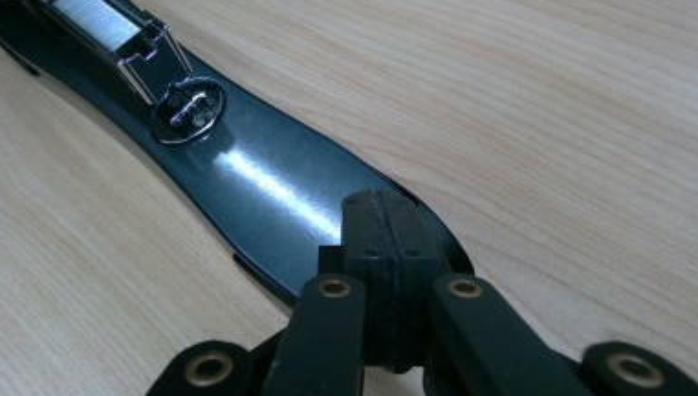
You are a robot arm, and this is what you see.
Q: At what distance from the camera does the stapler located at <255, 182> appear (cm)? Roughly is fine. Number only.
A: 13
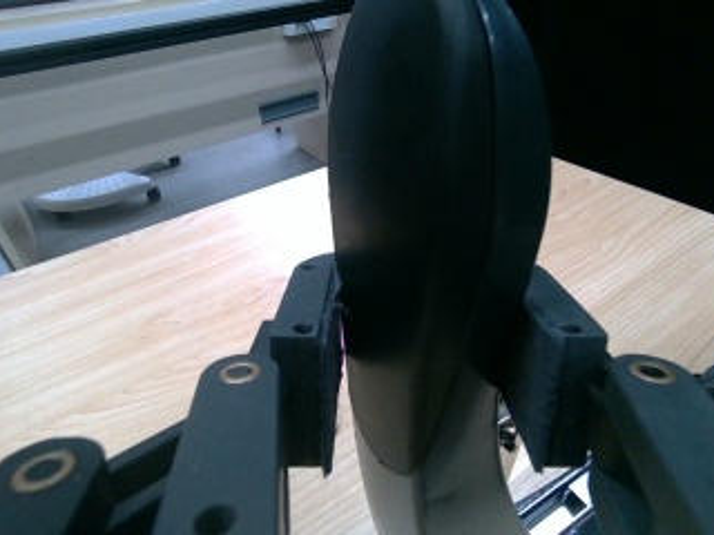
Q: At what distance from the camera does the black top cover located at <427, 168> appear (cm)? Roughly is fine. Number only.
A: 7
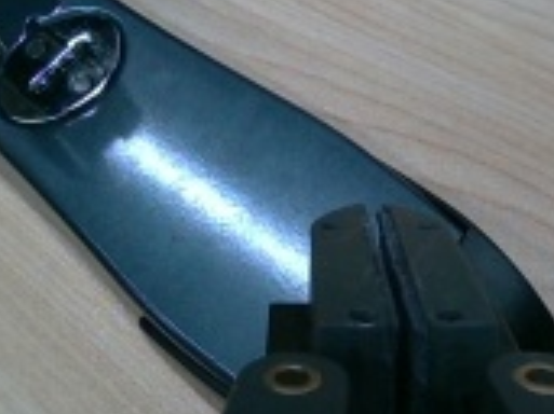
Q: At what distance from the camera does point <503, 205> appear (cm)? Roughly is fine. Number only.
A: 13
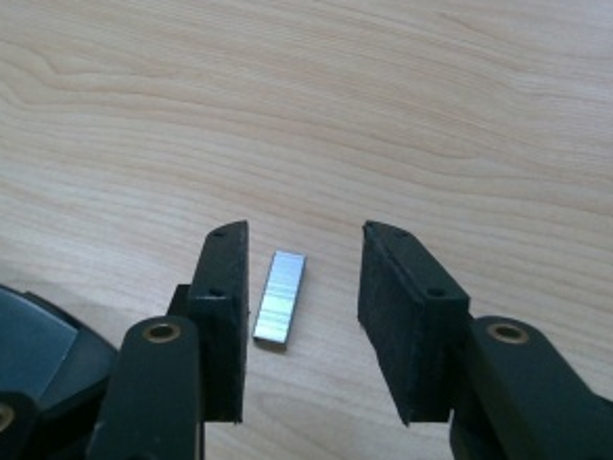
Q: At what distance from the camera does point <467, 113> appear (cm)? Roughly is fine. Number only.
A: 22
